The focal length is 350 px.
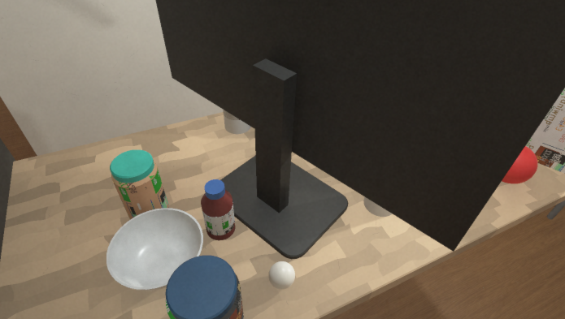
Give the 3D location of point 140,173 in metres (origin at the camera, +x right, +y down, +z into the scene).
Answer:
(-0.213, 0.021, 0.524)

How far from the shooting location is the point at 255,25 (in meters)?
0.450

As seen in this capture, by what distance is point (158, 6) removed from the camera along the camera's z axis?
0.585m

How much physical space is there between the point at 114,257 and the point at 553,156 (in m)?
0.854

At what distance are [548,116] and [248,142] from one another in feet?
2.016

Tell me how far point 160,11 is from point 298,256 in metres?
0.473

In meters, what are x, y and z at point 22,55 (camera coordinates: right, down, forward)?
(-0.562, -0.225, 0.752)

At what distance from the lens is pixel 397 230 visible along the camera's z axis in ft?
1.999

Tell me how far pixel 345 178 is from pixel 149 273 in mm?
329

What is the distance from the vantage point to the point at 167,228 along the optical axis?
1.899 feet

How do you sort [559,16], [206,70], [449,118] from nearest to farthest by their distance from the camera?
1. [559,16]
2. [449,118]
3. [206,70]

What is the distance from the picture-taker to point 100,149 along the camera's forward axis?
0.734 metres

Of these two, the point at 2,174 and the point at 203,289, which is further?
the point at 2,174

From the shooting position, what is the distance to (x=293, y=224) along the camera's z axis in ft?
1.968

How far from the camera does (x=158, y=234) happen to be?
57.7 cm

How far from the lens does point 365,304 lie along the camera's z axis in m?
1.387

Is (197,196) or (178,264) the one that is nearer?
(178,264)
